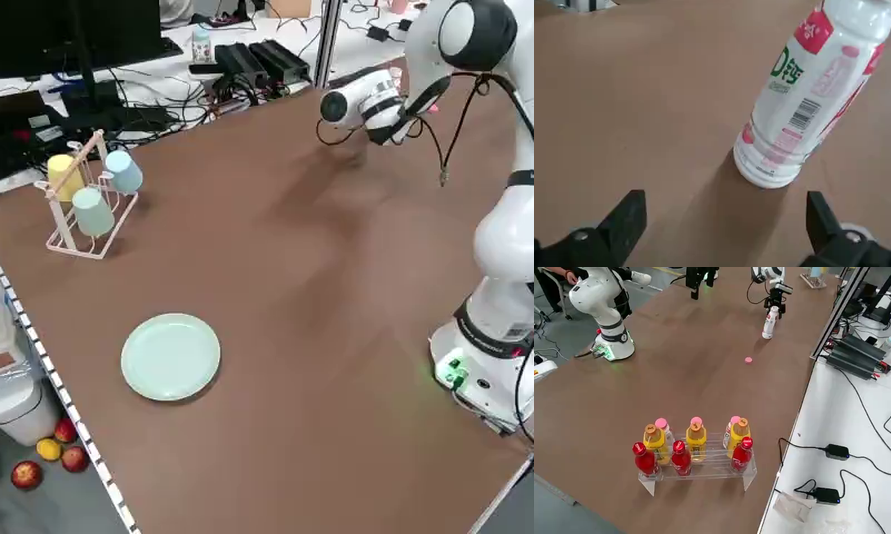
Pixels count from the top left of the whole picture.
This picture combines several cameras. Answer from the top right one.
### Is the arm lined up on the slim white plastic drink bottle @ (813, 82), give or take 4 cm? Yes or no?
No

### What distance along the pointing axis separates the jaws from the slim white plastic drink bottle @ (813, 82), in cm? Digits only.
3

